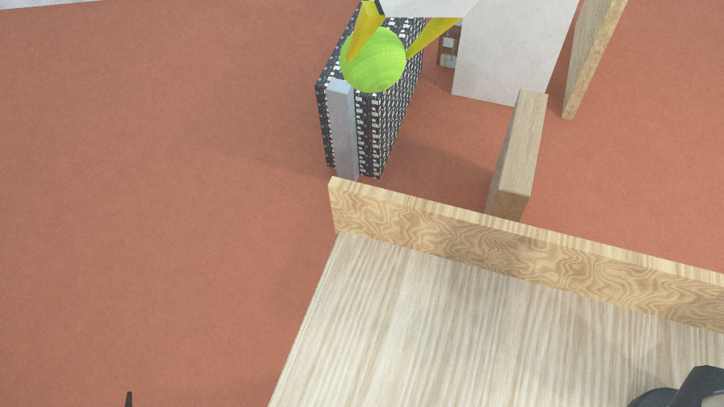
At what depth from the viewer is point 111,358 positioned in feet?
5.550

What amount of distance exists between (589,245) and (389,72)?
372mm

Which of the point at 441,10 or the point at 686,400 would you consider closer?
the point at 441,10

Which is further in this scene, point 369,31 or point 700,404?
point 700,404

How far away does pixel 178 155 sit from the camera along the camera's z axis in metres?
2.180

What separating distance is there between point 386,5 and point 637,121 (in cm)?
209.1

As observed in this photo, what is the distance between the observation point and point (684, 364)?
28.45 inches

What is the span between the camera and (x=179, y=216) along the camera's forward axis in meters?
2.003

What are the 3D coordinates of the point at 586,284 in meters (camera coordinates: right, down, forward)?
(0.345, 0.125, 0.754)

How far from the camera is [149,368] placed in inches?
65.63

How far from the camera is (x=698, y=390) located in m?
0.576

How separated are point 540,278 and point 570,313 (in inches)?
2.78

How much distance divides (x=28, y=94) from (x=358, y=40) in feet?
8.330

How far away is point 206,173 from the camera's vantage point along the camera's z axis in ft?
6.954

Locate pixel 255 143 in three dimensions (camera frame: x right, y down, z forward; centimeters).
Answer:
(-47.7, -27.0, 220.2)

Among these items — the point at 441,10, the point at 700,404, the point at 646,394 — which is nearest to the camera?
the point at 441,10

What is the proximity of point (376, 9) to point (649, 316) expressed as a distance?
0.629 metres

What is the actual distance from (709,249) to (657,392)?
147.0 centimetres

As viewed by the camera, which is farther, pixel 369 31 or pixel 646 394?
pixel 646 394

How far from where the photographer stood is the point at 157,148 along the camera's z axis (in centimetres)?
220.6

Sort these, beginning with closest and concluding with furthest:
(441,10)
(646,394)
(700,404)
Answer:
(441,10) → (700,404) → (646,394)

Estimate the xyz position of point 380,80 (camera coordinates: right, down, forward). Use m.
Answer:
(0.022, -0.150, 0.597)

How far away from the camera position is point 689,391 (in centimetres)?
58.2
